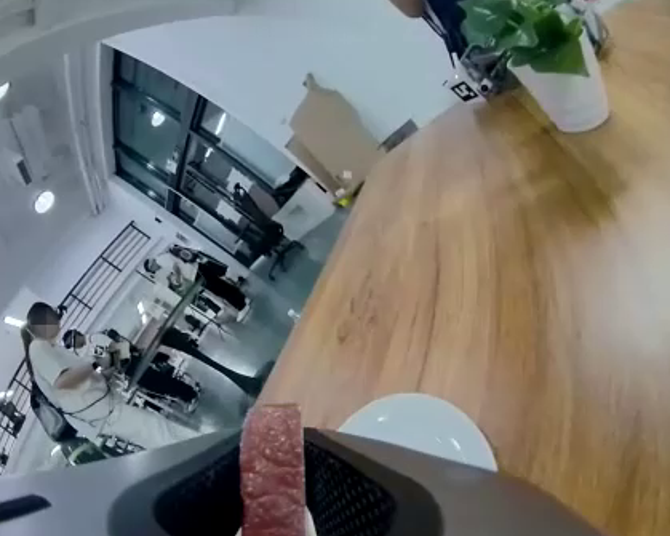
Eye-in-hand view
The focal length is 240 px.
Q: How far back from the lens is point (406, 112)?
A: Estimated at 2.55 m.
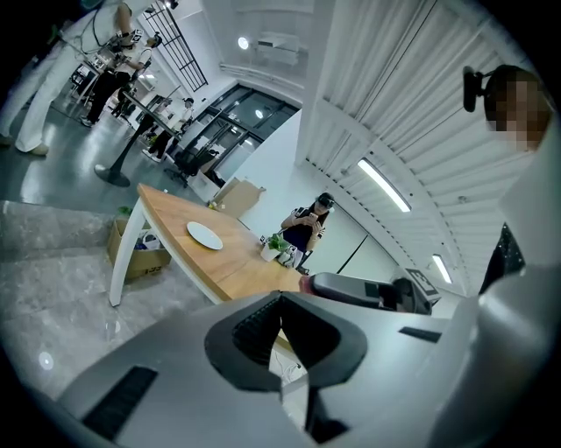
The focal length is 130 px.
Q: How far back from the lens is point (314, 155)?
A: Estimated at 3.10 m.
